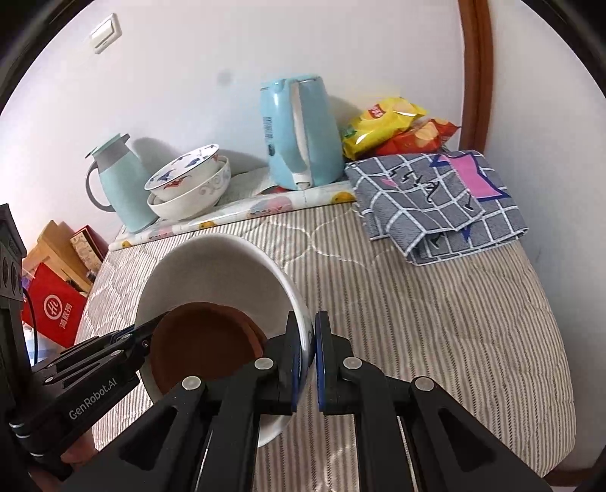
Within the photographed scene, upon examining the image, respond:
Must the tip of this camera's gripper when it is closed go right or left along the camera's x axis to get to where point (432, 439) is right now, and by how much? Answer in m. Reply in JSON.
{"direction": "right", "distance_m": 0.032}

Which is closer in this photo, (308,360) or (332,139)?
(308,360)

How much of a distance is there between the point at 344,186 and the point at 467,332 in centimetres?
27.9

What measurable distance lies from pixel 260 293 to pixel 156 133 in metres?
0.54

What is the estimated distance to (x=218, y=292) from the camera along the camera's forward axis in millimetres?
147

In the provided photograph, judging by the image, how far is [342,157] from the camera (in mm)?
401

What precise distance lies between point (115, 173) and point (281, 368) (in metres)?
0.54

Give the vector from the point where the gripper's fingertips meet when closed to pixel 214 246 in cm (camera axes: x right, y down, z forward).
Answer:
(-5.6, -4.3, 0.2)

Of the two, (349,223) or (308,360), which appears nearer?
(308,360)

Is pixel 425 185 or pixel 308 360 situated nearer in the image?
pixel 308 360

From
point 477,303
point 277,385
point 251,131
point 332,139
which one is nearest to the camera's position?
point 277,385

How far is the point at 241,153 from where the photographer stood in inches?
19.47

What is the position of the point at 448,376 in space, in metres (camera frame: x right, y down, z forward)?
(0.148, 0.124, 0.191)

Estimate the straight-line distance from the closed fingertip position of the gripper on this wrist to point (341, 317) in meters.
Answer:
0.14

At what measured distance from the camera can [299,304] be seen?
100mm

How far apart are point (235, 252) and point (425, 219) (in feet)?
0.74

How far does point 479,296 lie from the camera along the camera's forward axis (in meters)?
0.24

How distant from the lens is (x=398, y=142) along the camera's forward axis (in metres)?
0.36

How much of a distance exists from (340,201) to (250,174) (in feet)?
0.83

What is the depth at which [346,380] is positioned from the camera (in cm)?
7.3

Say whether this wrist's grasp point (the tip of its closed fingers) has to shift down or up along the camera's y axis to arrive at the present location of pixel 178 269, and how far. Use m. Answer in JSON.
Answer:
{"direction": "up", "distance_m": 0.029}

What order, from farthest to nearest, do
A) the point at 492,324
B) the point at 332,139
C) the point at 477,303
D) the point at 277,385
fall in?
1. the point at 332,139
2. the point at 477,303
3. the point at 492,324
4. the point at 277,385

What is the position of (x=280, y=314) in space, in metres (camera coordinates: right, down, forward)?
(-0.016, 0.033, 0.134)

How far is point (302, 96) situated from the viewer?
29.1cm

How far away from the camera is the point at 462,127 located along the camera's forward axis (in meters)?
0.43

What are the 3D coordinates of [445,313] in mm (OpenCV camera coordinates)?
(164, 66, 237)

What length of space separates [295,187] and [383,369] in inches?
12.41
